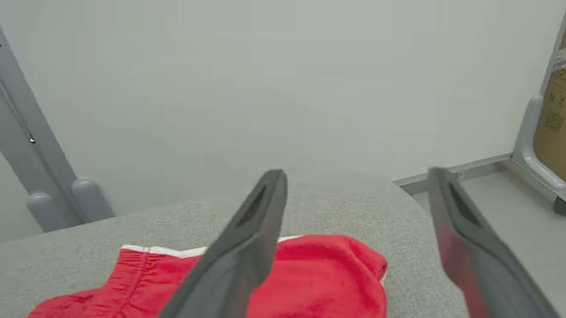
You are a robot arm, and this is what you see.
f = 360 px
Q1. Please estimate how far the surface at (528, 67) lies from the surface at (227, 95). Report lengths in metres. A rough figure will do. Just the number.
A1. 0.62

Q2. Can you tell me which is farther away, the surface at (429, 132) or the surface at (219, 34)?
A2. surface at (429, 132)

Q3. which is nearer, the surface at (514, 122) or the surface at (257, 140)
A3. surface at (257, 140)

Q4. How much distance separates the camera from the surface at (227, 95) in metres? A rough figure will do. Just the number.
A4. 0.60

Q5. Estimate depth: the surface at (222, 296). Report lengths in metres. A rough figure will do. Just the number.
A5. 0.07

